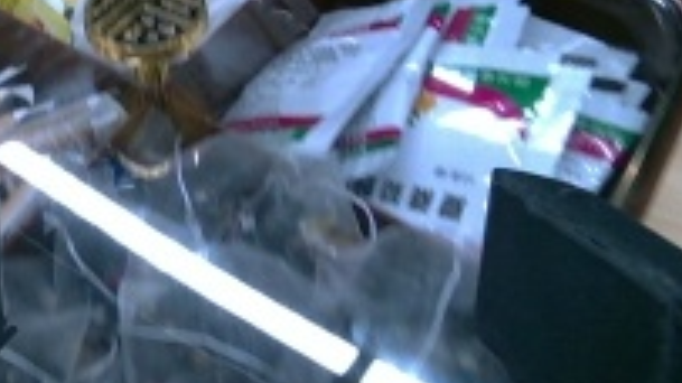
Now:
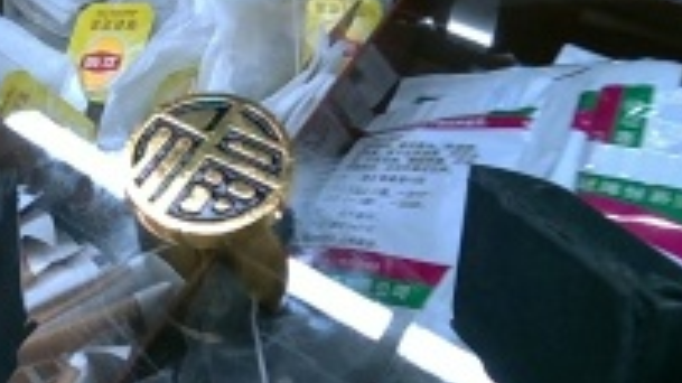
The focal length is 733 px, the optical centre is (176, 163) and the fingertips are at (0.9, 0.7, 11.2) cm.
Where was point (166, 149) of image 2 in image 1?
[116, 2]
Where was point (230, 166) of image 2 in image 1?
[160, 14]
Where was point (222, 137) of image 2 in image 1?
out of view
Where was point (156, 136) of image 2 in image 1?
out of view
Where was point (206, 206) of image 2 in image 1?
[140, 36]
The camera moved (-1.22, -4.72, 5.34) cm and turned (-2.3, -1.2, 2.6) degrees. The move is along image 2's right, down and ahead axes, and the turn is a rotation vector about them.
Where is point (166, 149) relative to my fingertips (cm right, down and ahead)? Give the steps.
Same point in image 1: (116, 2)
Lens distortion: small
Corrected for the turn = (116, 2) rotated by (2.3, 1.2, -2.6) degrees = (123, -26)
Disparity in y = -26 - 149 = -175 px
Pixels from centre = -26 - 163 = -189 px
Depth = (focal length × move down - pixels from centre × move ahead) / disparity = (733 × (-4.72) - (-189) × 5.34) / (-175) = (-3459.76 - (-1009.26)) / (-175) = -2450.5 / (-175) = 14.0 cm
Right of the camera = (x - centre x) × depth / focal length = (166 - 176) × 14.0 / 733 = -0.2 cm
Down from the camera = (y - centre y) × depth / focal length = (149 - 163) × 14.0 / 733 = -0.3 cm
From the fingertips = (right, down, depth) - fingertips = (-0.2, -0.3, 14.0) - (0.9, 0.7, 11.2) = (-1.1, -1.0, 2.8) cm
Between the fingers? no
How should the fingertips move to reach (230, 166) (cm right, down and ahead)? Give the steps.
Same point in image 1: (160, 14)
Lens distortion: small
Corrected for the turn = (160, 14) rotated by (2.3, 1.2, -2.6) degrees = (168, -16)
Disparity in y = -16 - 166 = -182 px
Pixels from centre = -16 - 163 = -179 px
Depth = (focal length × move down - pixels from centre × move ahead) / disparity = (733 × (-4.72) - (-179) × 5.34) / (-182) = (-3459.76 - (-955.86)) / (-182) = -2503.9 / (-182) = 13.8 cm
Right of the camera = (x - centre x) × depth / focal length = (230 - 176) × 13.8 / 733 = 1.0 cm
Down from the camera = (y - centre y) × depth / focal length = (166 - 163) × 13.8 / 733 = 0.1 cm
From the fingertips = (right, down, depth) - fingertips = (1.0, 0.1, 13.8) - (0.9, 0.7, 11.2) = (0.1, -0.6, 2.6) cm
Between the fingers? no
